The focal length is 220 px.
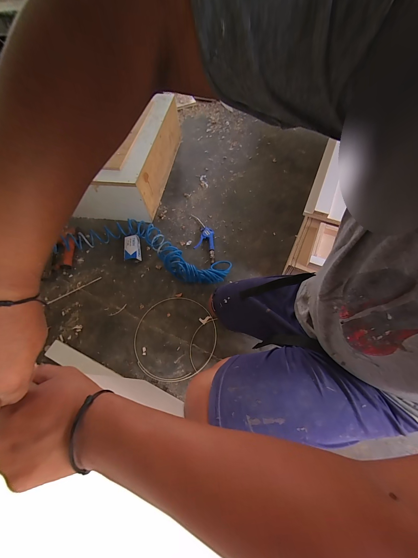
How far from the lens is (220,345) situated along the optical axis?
76.8 cm

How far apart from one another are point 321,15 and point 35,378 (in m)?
0.388

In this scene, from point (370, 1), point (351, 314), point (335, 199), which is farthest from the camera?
point (335, 199)

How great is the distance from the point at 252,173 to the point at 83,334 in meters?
1.128

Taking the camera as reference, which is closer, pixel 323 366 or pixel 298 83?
pixel 298 83

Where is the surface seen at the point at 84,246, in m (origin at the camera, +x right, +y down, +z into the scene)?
(-0.563, -0.148, 0.977)

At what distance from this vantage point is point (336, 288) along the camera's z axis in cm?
29.9

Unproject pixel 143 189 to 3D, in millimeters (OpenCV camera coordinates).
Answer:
(-282, -389, 935)

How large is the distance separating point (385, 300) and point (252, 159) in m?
1.258

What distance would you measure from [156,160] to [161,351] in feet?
2.863

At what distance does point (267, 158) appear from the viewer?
4.057 feet

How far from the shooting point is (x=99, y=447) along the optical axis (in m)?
0.174

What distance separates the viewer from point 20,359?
17.0cm

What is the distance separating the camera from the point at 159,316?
82.7 centimetres

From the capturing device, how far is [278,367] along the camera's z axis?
37.6cm

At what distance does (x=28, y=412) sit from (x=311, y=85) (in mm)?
346

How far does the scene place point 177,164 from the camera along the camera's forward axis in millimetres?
1257

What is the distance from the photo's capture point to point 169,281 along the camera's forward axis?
893 millimetres

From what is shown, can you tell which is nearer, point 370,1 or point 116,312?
point 370,1

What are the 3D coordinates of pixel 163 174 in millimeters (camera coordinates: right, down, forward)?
(-248, -559, 1162)

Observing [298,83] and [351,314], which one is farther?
[351,314]

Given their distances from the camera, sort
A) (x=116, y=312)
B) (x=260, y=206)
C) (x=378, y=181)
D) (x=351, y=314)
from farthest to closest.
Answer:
(x=260, y=206) → (x=116, y=312) → (x=351, y=314) → (x=378, y=181)

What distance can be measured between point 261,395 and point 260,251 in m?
0.702
